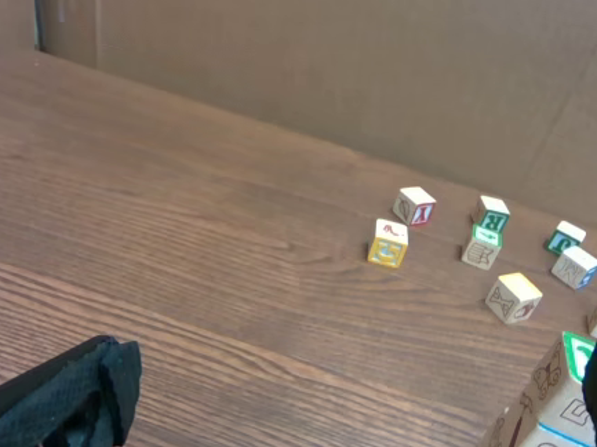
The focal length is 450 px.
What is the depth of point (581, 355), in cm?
18.9
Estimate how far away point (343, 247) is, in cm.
42.3
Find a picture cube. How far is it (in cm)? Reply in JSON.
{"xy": [390, 232], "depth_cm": 40.7}
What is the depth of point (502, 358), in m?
0.35
